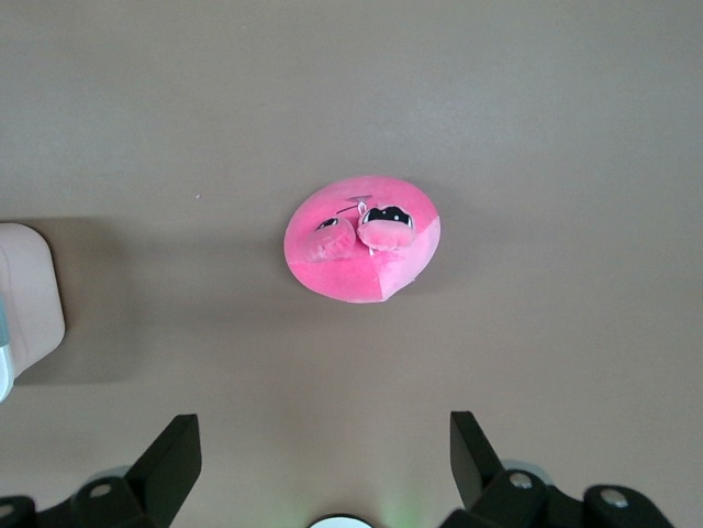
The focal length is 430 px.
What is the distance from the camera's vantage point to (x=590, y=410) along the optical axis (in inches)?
25.01

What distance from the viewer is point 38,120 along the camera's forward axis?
57.4 centimetres

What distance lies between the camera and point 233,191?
585 mm

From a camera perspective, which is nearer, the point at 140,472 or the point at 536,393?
the point at 140,472

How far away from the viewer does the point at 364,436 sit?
2.162 ft

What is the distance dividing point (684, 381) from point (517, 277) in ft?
0.982

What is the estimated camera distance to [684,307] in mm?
595

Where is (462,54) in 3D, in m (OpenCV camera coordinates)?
(0.138, -0.268, 0.536)

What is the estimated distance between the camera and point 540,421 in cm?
64.3

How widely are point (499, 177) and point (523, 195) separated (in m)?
0.041

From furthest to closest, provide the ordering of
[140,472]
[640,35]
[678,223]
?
[678,223] > [640,35] > [140,472]

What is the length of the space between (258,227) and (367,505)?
0.478 m

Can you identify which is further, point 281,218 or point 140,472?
point 281,218

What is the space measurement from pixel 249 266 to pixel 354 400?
0.839 ft

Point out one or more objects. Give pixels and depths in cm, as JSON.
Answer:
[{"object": "toy", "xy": [363, 235], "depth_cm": 41.7}]

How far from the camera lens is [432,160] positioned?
0.566m

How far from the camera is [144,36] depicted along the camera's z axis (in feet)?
1.790

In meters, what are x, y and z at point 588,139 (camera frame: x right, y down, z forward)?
(0.307, -0.166, 0.552)
